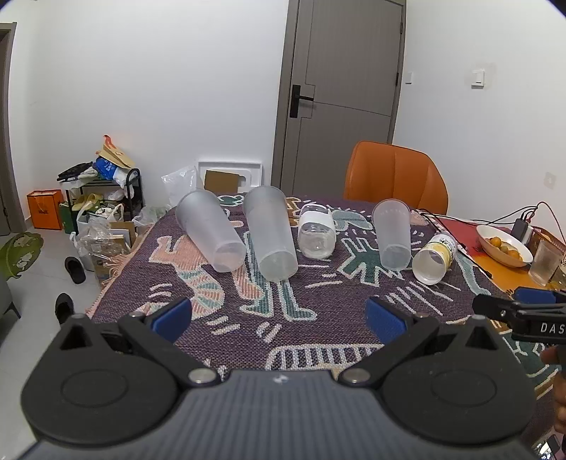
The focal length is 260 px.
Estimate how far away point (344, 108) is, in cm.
164.7
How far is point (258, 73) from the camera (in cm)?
149.7
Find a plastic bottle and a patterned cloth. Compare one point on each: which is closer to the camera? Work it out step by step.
Plastic bottle: at (317, 230), depth ≈ 41.6 cm
Patterned cloth: at (307, 321), depth ≈ 31.0 cm
Depths: 31.0 < 41.6
Closer: patterned cloth
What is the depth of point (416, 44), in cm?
125.8
